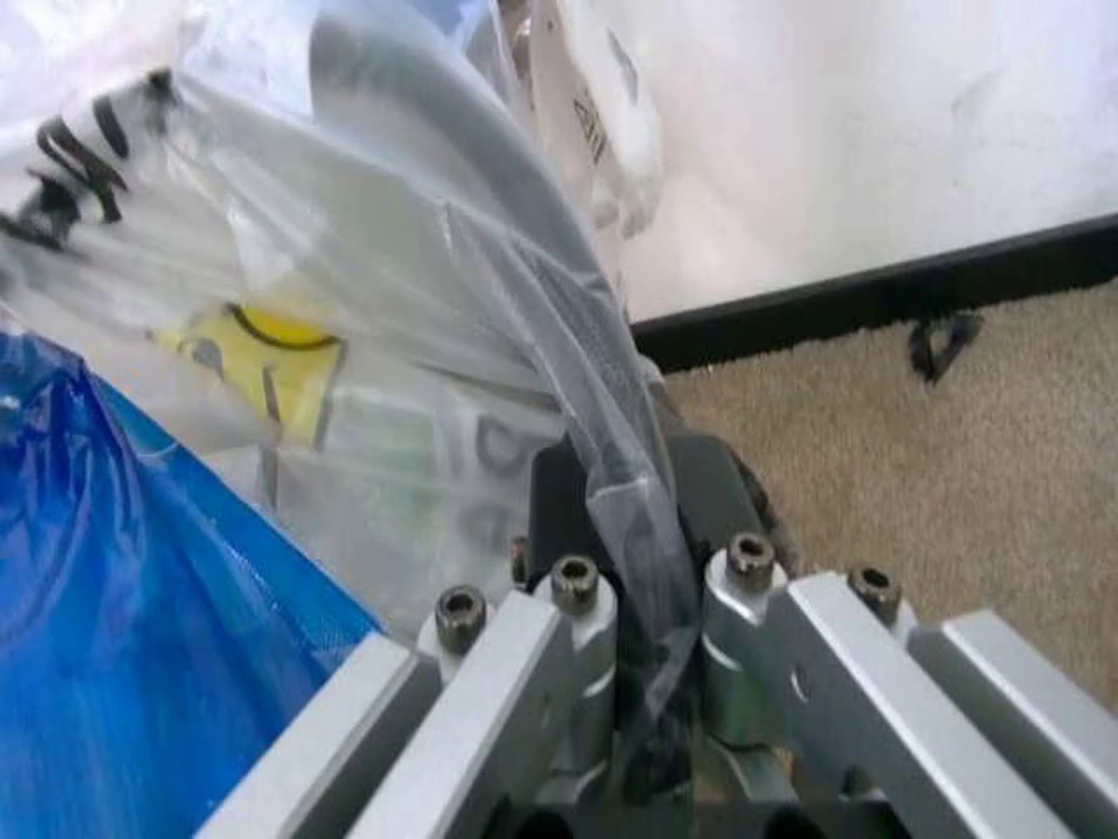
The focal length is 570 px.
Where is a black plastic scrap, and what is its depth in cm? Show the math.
Location: (937, 341)
Endpoints: (914, 368), (961, 313)
Size in pixels = sqrt((961 - 914)^2 + (368 - 313)^2) = 72 px
Actual size: about 6.7 cm
Distance = focal length * actual size / size in pixels = 570 * 6.7 / 72 = 53.0 cm
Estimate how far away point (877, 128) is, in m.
0.42
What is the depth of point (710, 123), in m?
0.42
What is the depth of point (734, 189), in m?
0.45
